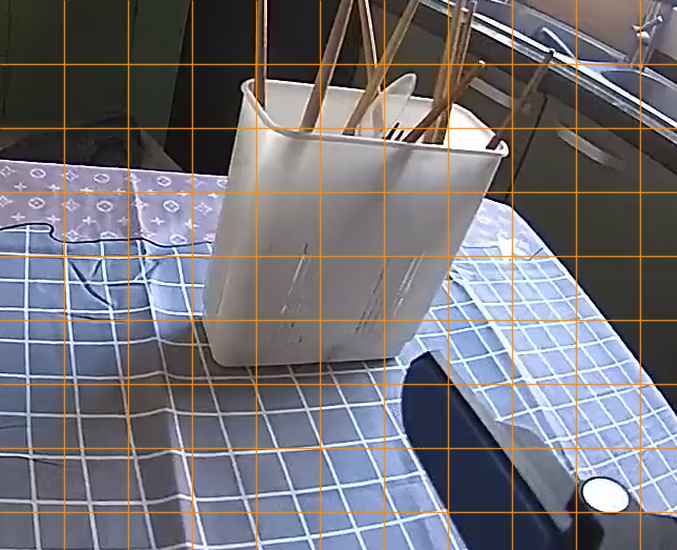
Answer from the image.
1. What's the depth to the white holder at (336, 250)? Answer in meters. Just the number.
0.342
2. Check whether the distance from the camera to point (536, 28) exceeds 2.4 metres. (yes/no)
No.
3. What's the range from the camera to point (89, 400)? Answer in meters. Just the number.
0.326
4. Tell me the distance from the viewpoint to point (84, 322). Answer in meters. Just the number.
0.367
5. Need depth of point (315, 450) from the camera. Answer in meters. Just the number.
0.351
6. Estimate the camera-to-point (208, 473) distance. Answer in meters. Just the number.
0.316
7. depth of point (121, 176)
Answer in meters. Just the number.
0.506
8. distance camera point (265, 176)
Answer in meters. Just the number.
0.302
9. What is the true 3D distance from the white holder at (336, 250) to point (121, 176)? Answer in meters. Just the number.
0.250
